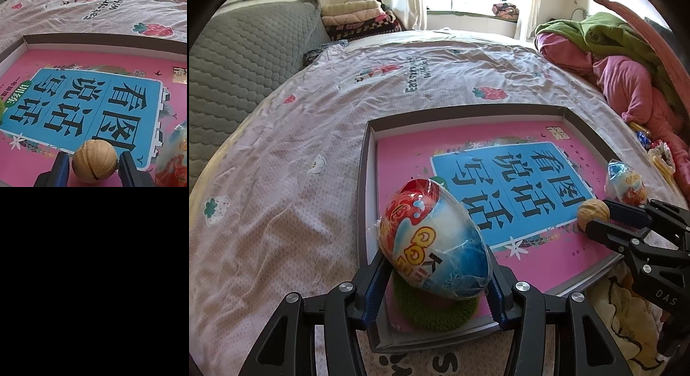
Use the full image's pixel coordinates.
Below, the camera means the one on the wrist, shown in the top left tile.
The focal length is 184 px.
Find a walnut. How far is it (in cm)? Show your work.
Position in the image: (93, 166)
Edges: (85, 140), (102, 179)
Size in pixels = √((102 − 85)² + (179 − 140)²) = 43 px
Real size ≈ 2.8 cm
Depth = focal length × real size / size in pixels = 184 × 2.8 / 43 = 12.0 cm
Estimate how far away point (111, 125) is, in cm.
16.9
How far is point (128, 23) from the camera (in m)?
0.330
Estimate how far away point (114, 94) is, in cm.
19.7
